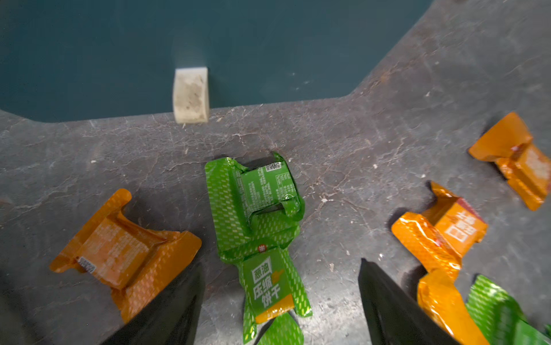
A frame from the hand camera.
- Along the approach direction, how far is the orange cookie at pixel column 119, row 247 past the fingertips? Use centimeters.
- 3.7 centimeters.
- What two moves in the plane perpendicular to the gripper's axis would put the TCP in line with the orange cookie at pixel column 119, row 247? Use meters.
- 0.115 meters left, 0.023 meters down.
